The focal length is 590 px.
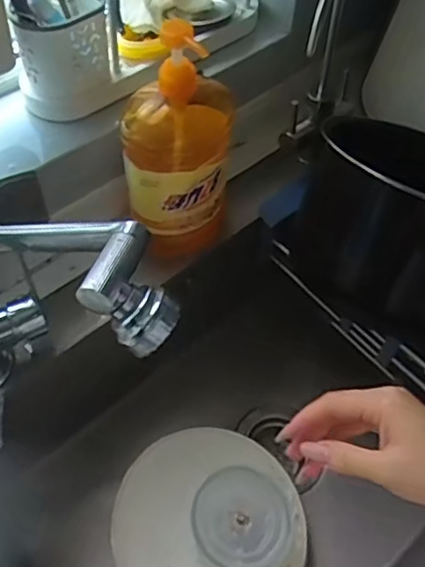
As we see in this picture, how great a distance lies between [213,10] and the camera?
677mm

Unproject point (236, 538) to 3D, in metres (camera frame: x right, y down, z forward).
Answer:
(0.022, 0.253, 0.646)

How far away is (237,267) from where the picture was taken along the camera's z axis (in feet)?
2.462

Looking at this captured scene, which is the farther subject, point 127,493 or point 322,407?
point 127,493

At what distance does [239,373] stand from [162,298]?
1.308 feet

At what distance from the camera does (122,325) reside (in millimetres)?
413

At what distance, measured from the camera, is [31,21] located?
0.517 metres

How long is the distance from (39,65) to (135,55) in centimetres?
12.2

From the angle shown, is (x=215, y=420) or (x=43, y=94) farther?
(x=215, y=420)

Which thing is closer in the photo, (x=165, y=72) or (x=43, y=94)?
(x=165, y=72)

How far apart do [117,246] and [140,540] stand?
40.0 centimetres

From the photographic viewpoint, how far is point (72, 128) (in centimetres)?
62.5

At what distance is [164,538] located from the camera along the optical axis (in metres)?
0.685

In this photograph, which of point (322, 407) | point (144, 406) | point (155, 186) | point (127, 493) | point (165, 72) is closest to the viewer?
point (322, 407)

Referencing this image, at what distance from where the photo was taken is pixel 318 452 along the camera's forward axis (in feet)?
1.467

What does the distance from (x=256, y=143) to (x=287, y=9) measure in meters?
0.174

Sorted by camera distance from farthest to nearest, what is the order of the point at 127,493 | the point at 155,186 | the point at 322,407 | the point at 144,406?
1. the point at 144,406
2. the point at 127,493
3. the point at 155,186
4. the point at 322,407

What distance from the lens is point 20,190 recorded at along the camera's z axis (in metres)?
0.606

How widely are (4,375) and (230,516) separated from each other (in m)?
0.275

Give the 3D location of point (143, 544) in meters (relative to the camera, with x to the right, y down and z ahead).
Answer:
(-0.076, 0.277, 0.681)

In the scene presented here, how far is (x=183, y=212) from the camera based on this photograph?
62.8 centimetres

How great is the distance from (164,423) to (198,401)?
0.171 feet

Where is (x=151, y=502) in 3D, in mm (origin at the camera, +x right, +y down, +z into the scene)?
(-69, 238, 693)
